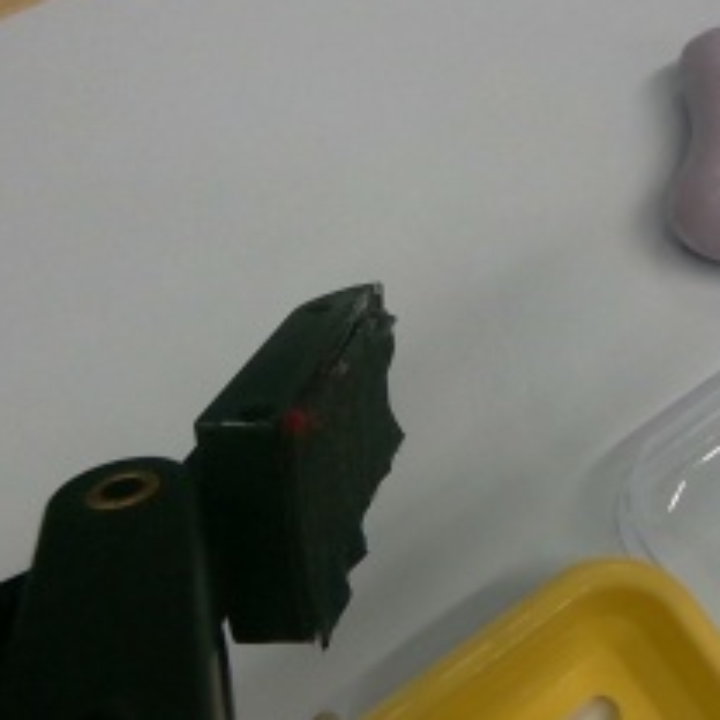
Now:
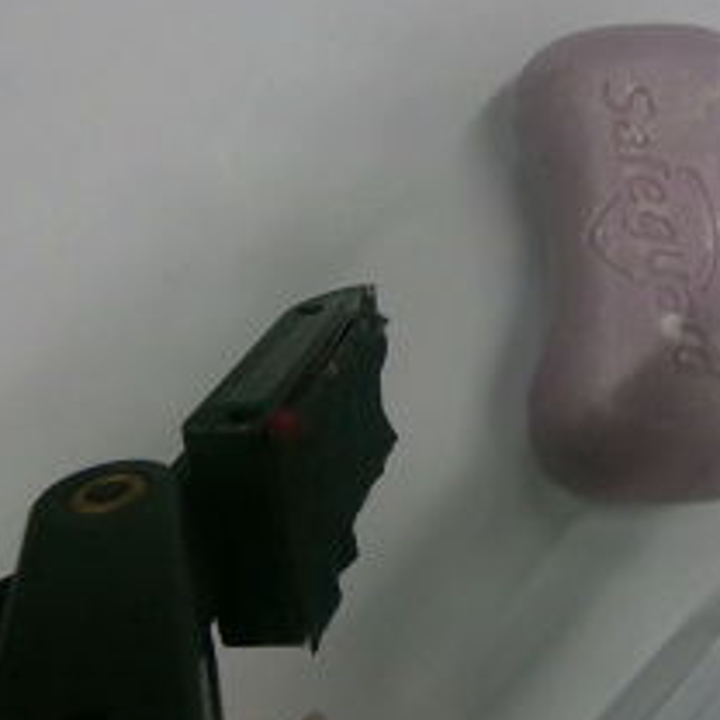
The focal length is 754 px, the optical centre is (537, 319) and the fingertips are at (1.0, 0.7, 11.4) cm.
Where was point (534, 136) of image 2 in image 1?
[692, 72]
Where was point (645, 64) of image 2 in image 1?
out of view
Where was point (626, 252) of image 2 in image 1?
out of view
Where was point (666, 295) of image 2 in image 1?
out of view
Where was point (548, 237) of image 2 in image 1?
[696, 113]
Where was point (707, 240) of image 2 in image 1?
out of view
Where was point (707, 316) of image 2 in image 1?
out of view
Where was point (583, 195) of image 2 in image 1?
out of view
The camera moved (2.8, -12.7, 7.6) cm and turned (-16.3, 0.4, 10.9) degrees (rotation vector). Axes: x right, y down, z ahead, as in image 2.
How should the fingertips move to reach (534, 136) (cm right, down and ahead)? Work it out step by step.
In image 1: (692, 72)
Lens distortion: small
Without the rotation = (692, 72) rotated by (16.3, -0.4, -10.9) degrees = (631, -227)
Shift in y = -227 - 136 = -363 px
Pixels from centre = -227 - 319 = -546 px
Depth = (focal length * move down - pixels from centre * move ahead) / shift = (754 * (-12.7) - (-546) * 7.6) / (-363) = (-9575.8 - (-4149.6)) / (-363) = -5426.2 / (-363) = 14.9 cm
Right of the camera = (x - centre x) * depth / focal length = (534 - 537) * 14.9 / 754 = -0.1 cm
Down from the camera = (y - centre y) * depth / focal length = (136 - 319) * 14.9 / 754 = -3.6 cm
Offset = (right, down, depth) - fingertips = (-0.1, -3.6, 14.9) - (1.0, 0.7, 11.4) = (-1.1, -4.3, 3.5) cm
If I closed now, would that point be between the fingertips? no
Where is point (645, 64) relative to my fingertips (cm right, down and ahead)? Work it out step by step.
In image 1: out of view, so can't triangulate
Estimated depth: about 13.9 cm
Right of the camera = (x - centre x) * depth / focal length = (645 - 537) * 13.9 / 754 = 2.0 cm
Down from the camera = (y - centre y) * depth / focal length = (64 - 319) * 13.9 / 754 = -4.7 cm
Offset = (right, down, depth) - fingertips = (2.0, -4.7, 13.9) - (1.0, 0.7, 11.4) = (1.0, -5.4, 2.5) cm
If I closed now, would that point be between the fingertips? no
